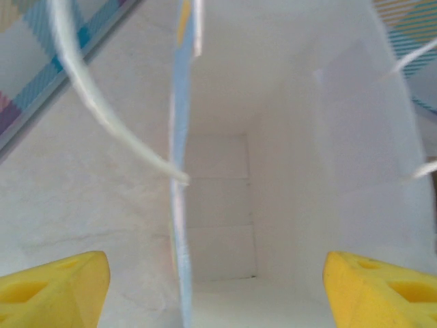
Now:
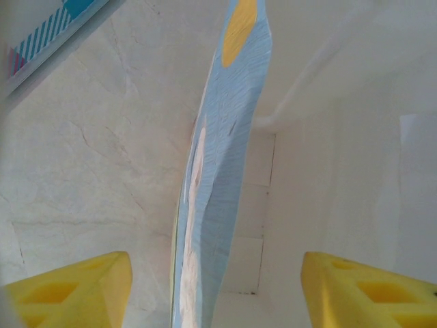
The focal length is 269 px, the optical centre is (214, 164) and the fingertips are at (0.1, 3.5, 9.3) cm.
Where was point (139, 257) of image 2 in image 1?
[143, 259]
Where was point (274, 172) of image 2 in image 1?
[251, 166]
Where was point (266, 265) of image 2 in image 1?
[259, 246]
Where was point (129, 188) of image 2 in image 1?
[125, 200]
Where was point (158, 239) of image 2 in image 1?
[157, 241]
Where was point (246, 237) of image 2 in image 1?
[238, 225]
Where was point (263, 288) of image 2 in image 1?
[262, 270]
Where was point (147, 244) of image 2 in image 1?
[148, 247]
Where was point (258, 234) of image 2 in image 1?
[247, 221]
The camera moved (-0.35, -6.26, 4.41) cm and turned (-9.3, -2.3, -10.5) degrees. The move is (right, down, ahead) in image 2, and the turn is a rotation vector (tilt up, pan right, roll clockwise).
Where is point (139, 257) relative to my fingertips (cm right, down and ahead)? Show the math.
Match in image 1: (143, 259)
Lens distortion: small
Corrected for the turn = (143, 259) rotated by (9.3, 2.3, 10.5) degrees = (145, 199)
Parallax in y = 199 - 257 = -58 px
Pixels from centre = 199 - 164 = 35 px
Depth = (focal length * move down - pixels from centre * move ahead) / parallax = (269 * (-6.26) - 35 * 4.41) / (-58) = (-1683.94 - 154.35) / (-58) = -1838.29 / (-58) = 31.7 cm
Right of the camera = (x - centre x) * depth / focal length = (139 - 214) * 31.7 / 269 = -8.8 cm
Down from the camera = (y - centre y) * depth / focal length = (257 - 164) * 31.7 / 269 = 11.0 cm
Offset = (right, down, depth) - fingertips = (-8.8, 11.0, 31.7) - (0.1, 3.5, 9.3) = (-8.9, 7.5, 22.4) cm
Is that point where the fingertips would close? no
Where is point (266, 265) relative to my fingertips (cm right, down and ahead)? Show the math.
Match in image 1: (259, 246)
Lens distortion: small
Corrected for the turn = (259, 246) rotated by (9.3, 2.3, 10.5) degrees = (257, 208)
Parallax in y = 208 - 265 = -57 px
Pixels from centre = 208 - 164 = 44 px
Depth = (focal length * move down - pixels from centre * move ahead) / parallax = (269 * (-6.26) - 44 * 4.41) / (-57) = (-1683.94 - 194.04) / (-57) = -1877.98 / (-57) = 32.9 cm
Right of the camera = (x - centre x) * depth / focal length = (266 - 214) * 32.9 / 269 = 6.4 cm
Down from the camera = (y - centre y) * depth / focal length = (265 - 164) * 32.9 / 269 = 12.4 cm
Offset = (right, down, depth) - fingertips = (6.4, 12.4, 32.9) - (0.1, 3.5, 9.3) = (6.3, 8.9, 23.6) cm
Is that point where the fingertips would close? no
